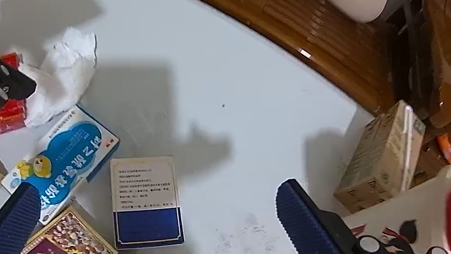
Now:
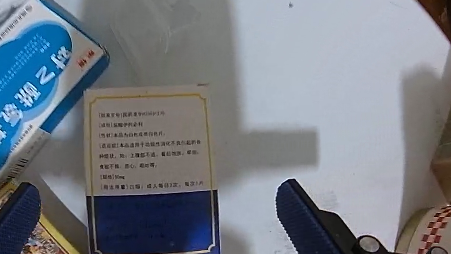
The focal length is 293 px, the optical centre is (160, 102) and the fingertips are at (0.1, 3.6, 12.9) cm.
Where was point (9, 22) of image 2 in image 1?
[62, 119]
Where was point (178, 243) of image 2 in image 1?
[161, 235]
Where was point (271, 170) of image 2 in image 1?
[211, 197]
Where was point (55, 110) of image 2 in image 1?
[94, 169]
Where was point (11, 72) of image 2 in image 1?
[67, 149]
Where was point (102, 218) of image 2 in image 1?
[121, 223]
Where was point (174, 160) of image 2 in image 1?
[157, 193]
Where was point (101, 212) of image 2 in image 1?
[121, 220]
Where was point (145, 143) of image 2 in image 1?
[142, 185]
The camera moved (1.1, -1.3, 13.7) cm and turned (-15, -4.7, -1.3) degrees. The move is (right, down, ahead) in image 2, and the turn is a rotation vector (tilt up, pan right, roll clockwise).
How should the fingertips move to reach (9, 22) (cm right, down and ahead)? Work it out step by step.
Match in image 1: (62, 119)
Lens distortion: too large to triangulate
Depth by eye ≈ 14.5 cm
Right of the camera ≈ -8.5 cm
Down from the camera ≈ -4.6 cm
Offset = (right, down, depth) - fingertips = (-8.5, -4.6, 14.5) - (0.1, 3.6, 12.9) = (-8.6, -8.2, 1.6) cm
Would the fingertips close on that exact spot? no
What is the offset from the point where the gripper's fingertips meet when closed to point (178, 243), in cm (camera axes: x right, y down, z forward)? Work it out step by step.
Match in image 1: (161, 235)
Lens distortion: noticeable, but triangulation still works here
Without the rotation = (161, 235) rotated by (15, 4.7, 1.3) degrees = (182, 151)
Disparity in y = 151 - 243 = -92 px
Pixels from centre = 151 - 102 = 49 px
Depth = (focal length * move down - pixels from centre * move ahead) / disparity = (293 * (-1.3) - 49 * 13.7) / (-92) = (-380.9 - 671.3) / (-92) = -1052.2 / (-92) = 11.4 cm
Right of the camera ≈ 0.8 cm
Down from the camera ≈ 6.0 cm
Offset = (right, down, depth) - fingertips = (0.8, 6.0, 11.4) - (0.1, 3.6, 12.9) = (0.7, 2.4, -1.5) cm
Would the fingertips close on that exact spot? no
